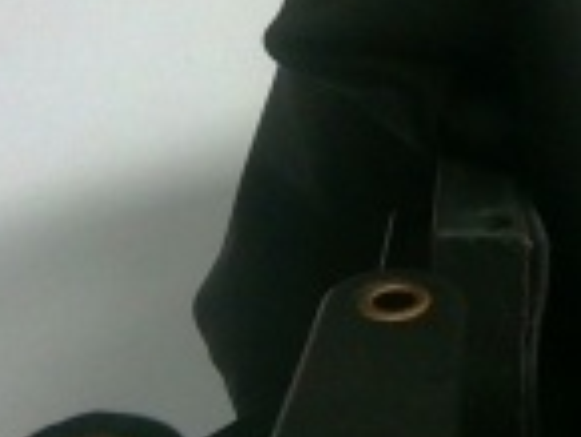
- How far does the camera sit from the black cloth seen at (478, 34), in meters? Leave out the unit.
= 0.089
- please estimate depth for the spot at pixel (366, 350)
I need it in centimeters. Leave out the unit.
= 6.9
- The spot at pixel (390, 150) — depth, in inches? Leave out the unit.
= 4.1
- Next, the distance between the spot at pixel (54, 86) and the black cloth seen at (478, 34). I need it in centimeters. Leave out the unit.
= 23.5
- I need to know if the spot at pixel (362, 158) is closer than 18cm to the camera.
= Yes
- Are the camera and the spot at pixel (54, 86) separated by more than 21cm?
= Yes
